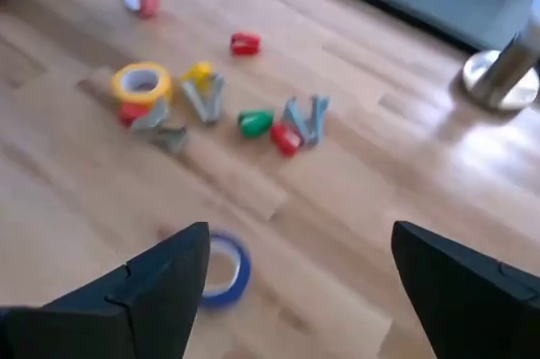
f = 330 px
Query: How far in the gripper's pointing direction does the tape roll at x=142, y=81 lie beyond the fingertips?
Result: 30.3 centimetres from the fingertips.
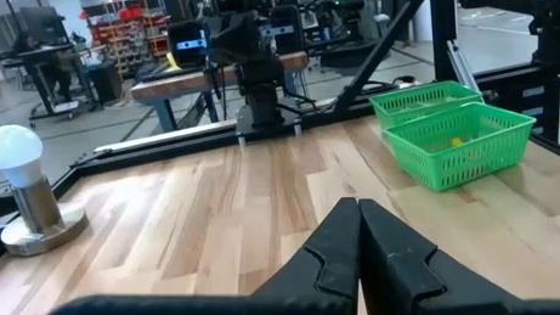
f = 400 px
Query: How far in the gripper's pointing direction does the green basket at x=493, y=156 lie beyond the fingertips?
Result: 35.2 centimetres from the fingertips.
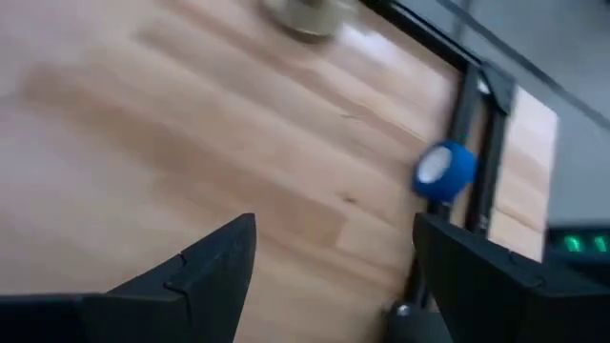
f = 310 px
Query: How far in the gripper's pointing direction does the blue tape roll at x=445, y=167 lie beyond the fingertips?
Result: 20.0 centimetres from the fingertips.
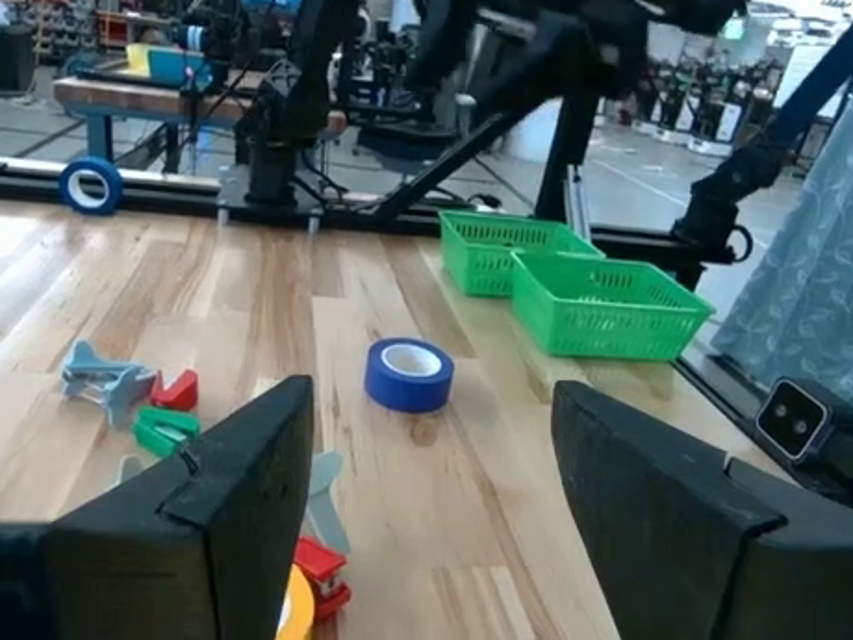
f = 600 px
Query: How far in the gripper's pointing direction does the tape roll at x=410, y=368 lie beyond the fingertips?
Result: 30.4 centimetres from the fingertips.
